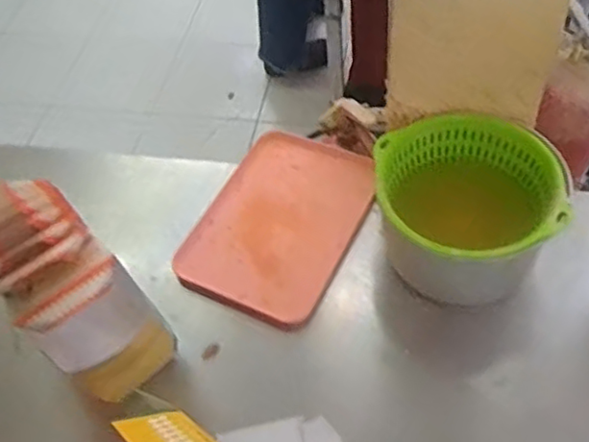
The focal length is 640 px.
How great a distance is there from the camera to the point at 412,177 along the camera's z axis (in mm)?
867

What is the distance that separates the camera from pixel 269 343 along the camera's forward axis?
871 mm

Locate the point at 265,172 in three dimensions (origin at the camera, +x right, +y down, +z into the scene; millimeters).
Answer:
(-46, -77, 1013)

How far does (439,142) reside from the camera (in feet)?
2.88

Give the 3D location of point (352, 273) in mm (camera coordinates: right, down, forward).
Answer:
(81, 73, 893)

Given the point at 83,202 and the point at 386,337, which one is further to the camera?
the point at 83,202

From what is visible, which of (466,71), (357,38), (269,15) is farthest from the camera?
(269,15)

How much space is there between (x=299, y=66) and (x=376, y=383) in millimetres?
1732

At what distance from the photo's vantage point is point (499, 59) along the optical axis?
0.79 m

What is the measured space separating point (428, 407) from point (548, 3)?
51.2 cm

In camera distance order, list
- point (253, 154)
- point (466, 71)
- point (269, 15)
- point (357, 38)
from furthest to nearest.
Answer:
point (269, 15) → point (357, 38) → point (253, 154) → point (466, 71)

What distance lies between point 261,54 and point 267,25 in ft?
0.36

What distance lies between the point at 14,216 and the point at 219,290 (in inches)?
14.58

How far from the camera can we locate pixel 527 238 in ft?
2.38

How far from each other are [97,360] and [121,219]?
1.306 feet

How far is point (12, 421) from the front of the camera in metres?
0.84

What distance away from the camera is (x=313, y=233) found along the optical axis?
3.099ft

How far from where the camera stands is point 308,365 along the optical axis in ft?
2.85

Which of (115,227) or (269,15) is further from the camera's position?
(269,15)

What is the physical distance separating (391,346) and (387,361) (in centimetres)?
2.1

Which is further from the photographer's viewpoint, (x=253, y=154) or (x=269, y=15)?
(x=269, y=15)

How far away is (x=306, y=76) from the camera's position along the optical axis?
93.85 inches

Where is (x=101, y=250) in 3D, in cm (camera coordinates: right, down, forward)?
(-18.3, 2.8, 60.8)
